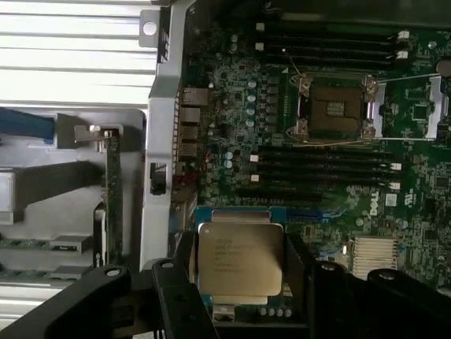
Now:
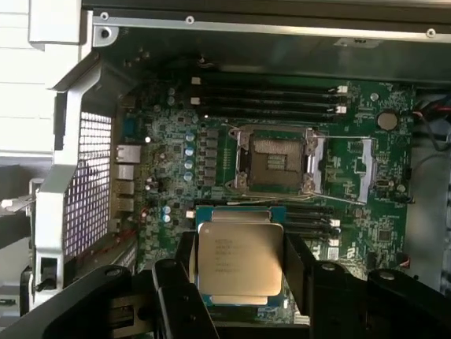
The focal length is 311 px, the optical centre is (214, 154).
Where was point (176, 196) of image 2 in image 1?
[237, 143]
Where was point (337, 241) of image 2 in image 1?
[398, 185]
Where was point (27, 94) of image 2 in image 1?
[85, 45]
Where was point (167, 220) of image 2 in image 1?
[229, 166]
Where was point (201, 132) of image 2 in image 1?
[262, 80]
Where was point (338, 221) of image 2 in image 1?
[399, 165]
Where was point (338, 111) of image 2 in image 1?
[399, 57]
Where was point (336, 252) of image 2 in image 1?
[394, 199]
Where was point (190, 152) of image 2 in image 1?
[253, 98]
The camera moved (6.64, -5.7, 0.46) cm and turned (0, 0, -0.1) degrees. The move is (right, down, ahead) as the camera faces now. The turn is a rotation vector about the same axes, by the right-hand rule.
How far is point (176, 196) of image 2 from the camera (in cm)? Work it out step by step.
Match in image 1: (237, 143)
Lens distortion: small
Without the rotation = (237, 143) rotated by (0, 0, 0.1) degrees = (237, 143)
Shift in x = 237 − 176 = 61 px
Pixels from centre = 237 − 214 = 23 px
Depth = (focal length × move right − pixels from centre × move ahead) / shift = (311 × 6.64 − 23 × 0.46) / 61 = (2065.04 − 10.58) / 61 = 2054.46 / 61 = 33.7 cm
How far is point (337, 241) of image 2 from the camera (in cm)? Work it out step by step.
Match in image 1: (398, 185)
Lens distortion: small
Without the rotation = (398, 185) rotated by (0, 0, 0.1) degrees = (398, 185)
Shift in x = 398 − 337 = 61 px
Pixels from centre = 398 − 214 = 184 px
Depth = (focal length × move right − pixels from centre × move ahead) / shift = (311 × 6.64 − 184 × 0.46) / 61 = (2065.04 − 84.64) / 61 = 1980.4 / 61 = 32.5 cm
